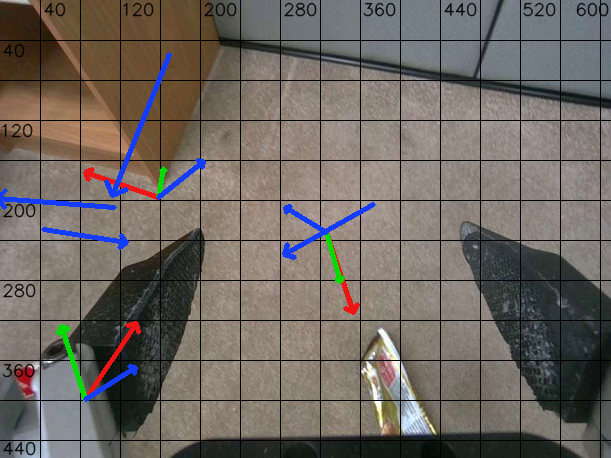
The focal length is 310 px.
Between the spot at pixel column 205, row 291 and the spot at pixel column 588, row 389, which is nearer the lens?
the spot at pixel column 588, row 389
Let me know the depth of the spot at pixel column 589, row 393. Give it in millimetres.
about 75 mm
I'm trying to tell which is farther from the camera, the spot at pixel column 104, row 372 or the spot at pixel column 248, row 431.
the spot at pixel column 248, row 431
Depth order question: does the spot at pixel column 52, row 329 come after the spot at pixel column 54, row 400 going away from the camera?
yes
